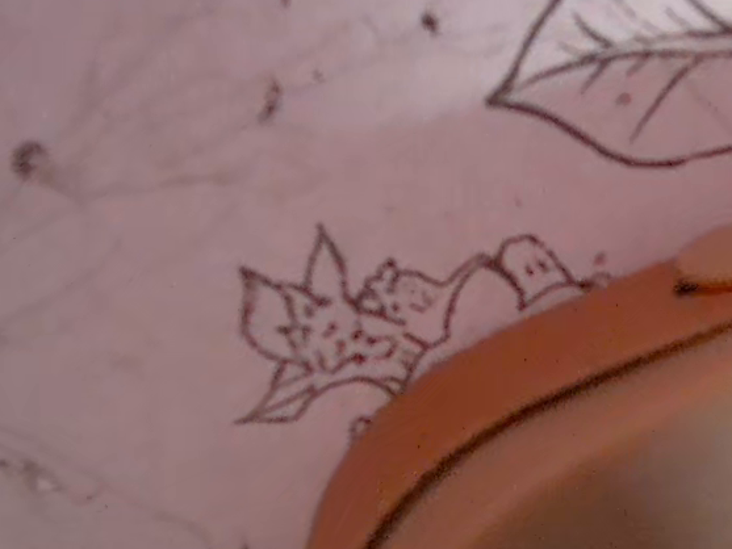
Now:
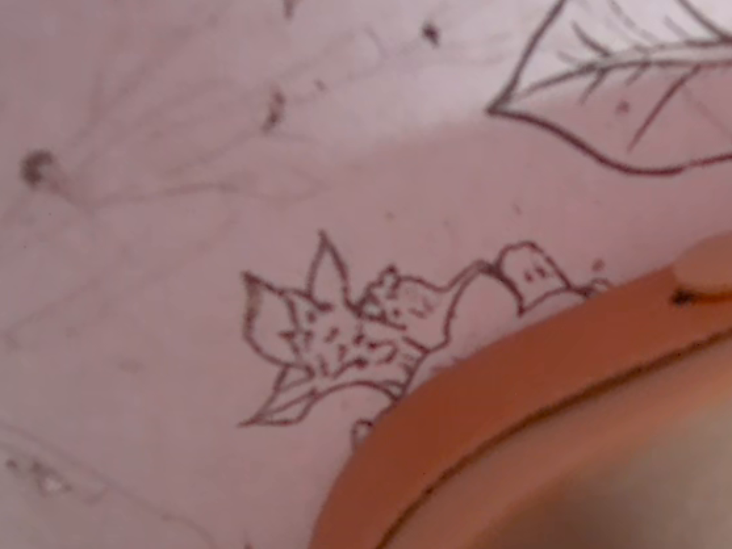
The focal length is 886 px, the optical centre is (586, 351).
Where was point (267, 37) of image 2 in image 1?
[263, 26]
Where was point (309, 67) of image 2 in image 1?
[306, 57]
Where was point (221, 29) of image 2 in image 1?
[217, 17]
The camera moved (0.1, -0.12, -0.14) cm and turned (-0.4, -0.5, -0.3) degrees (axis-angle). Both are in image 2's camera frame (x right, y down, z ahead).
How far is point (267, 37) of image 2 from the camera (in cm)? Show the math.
In image 1: (263, 26)
Lens distortion: small, but non-square pixels can throw off triangulation
Depth: about 7.8 cm
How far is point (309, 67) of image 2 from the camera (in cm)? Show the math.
In image 1: (306, 57)
Lens distortion: small, but non-square pixels can throw off triangulation
Depth: about 8.0 cm
